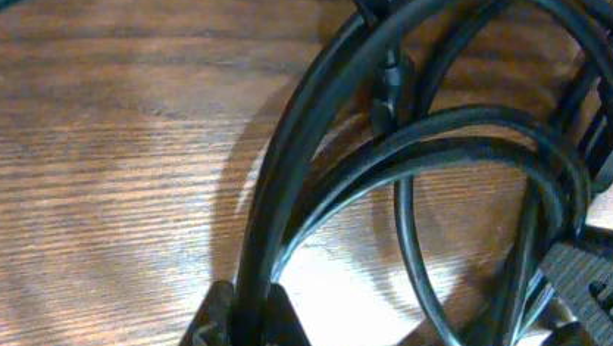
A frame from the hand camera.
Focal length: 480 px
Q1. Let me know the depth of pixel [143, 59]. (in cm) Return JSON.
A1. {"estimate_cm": 10.2}

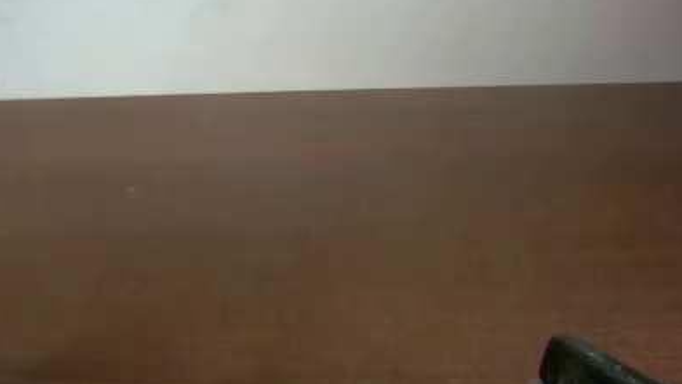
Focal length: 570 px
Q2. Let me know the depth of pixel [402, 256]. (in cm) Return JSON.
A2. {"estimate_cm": 38.9}

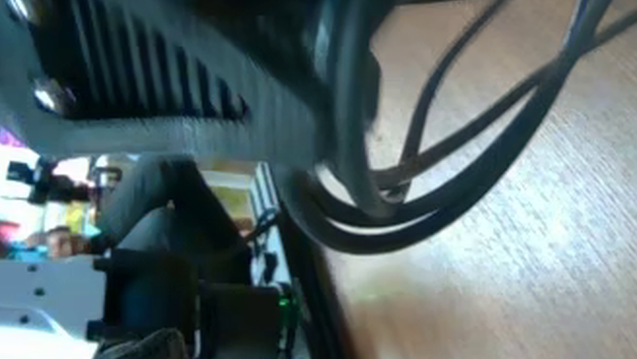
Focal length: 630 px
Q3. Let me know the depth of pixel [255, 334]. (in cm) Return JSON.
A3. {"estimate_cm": 50.0}

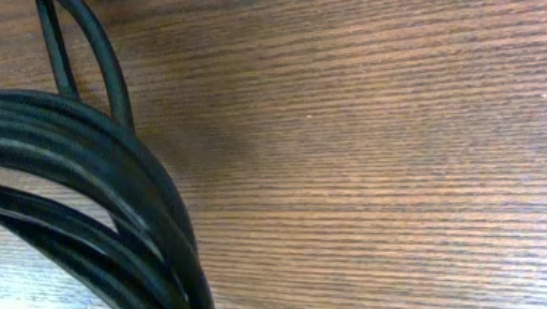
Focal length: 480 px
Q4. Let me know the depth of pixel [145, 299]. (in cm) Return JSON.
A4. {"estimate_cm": 8.8}

